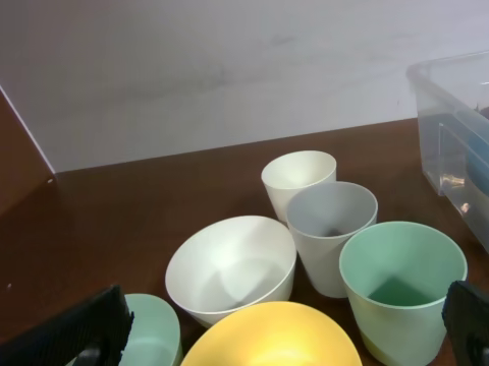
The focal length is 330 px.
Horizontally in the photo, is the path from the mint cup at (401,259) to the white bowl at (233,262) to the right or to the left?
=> left
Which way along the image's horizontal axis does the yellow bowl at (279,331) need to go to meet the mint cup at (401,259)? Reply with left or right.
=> right
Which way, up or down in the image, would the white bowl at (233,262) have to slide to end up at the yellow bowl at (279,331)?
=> down
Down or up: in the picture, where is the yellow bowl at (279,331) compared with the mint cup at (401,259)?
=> down
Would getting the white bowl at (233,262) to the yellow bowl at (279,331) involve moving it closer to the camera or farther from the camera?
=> closer
